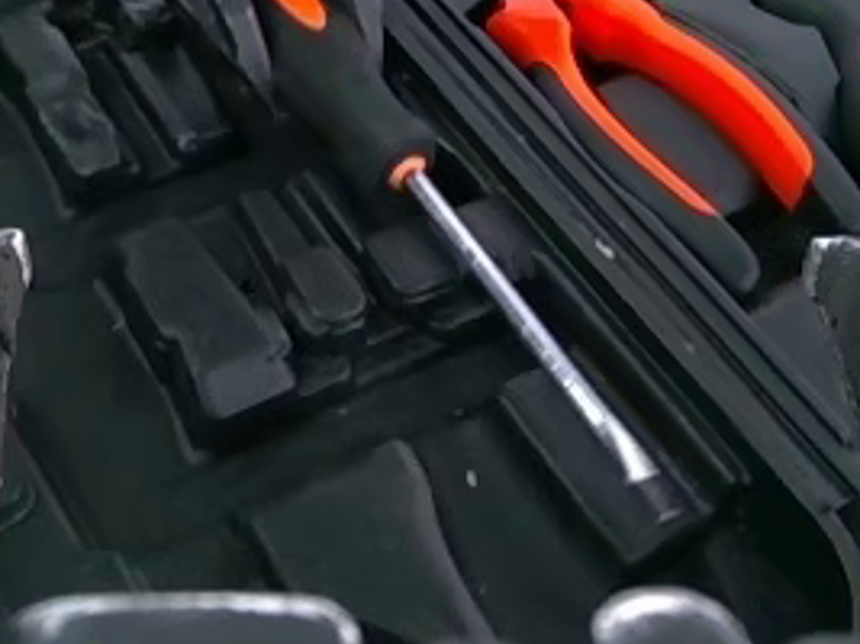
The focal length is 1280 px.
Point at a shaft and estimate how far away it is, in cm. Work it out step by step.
Position in the image: (529, 326)
Edges: (413, 171), (663, 503)
Size in pixels = √((663 − 413)² + (503 − 171)²) = 416 px
Actual size ≈ 9.0 cm
Depth = focal length × actual size ÷ size in pixels = 1280 × 9.0 ÷ 416 = 27.7 cm
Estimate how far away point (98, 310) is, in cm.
28.6
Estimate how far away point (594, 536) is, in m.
0.244
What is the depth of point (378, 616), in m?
0.226
